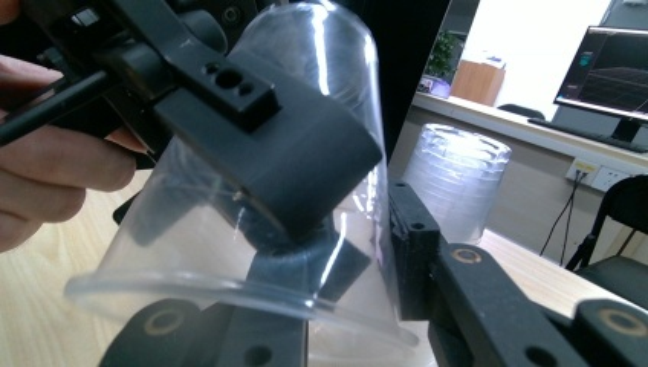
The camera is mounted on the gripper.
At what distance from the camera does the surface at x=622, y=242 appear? Roughly 121.0 cm.
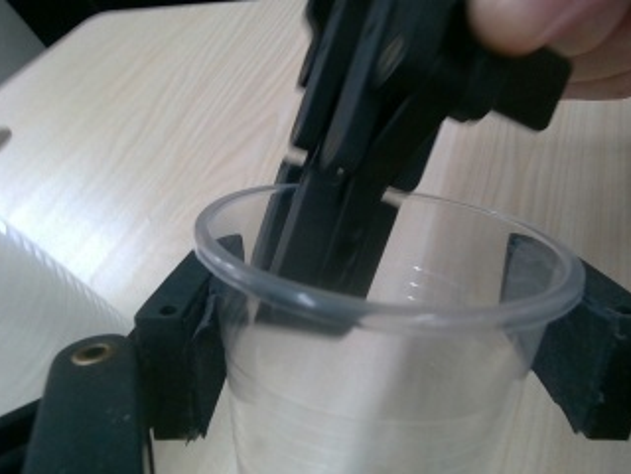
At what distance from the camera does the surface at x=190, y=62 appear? Roughly 40.1 cm.
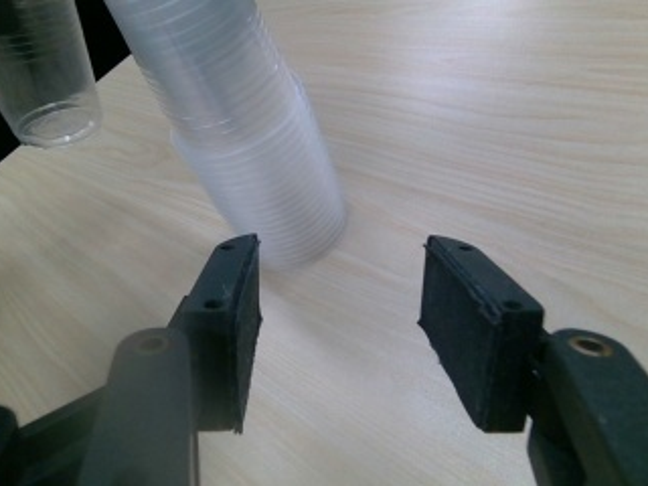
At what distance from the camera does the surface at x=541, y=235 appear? Roughly 23.1 cm.
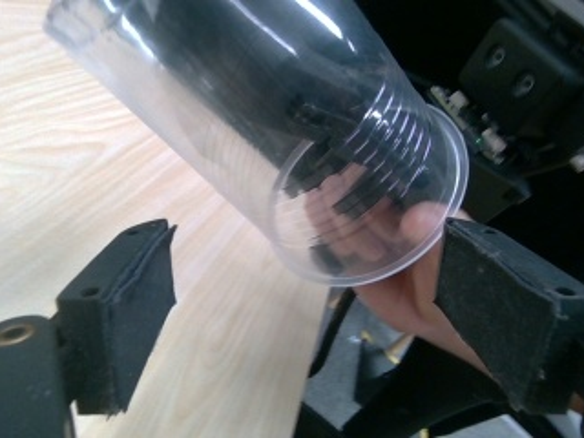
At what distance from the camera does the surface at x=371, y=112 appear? Roughly 11.2 cm.
